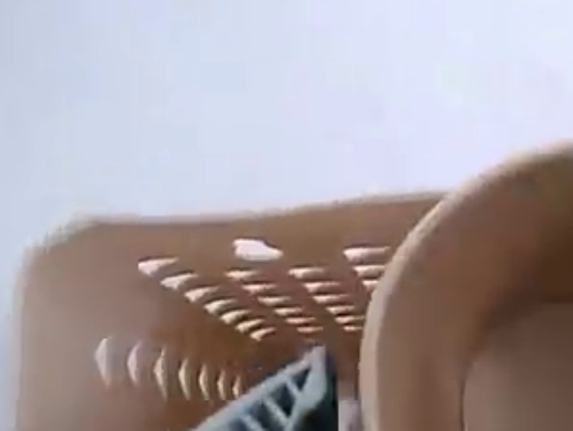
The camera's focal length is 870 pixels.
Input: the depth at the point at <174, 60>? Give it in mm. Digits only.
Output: 356
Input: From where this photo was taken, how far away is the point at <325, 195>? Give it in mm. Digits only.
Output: 327
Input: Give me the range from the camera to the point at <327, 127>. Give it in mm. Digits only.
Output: 334
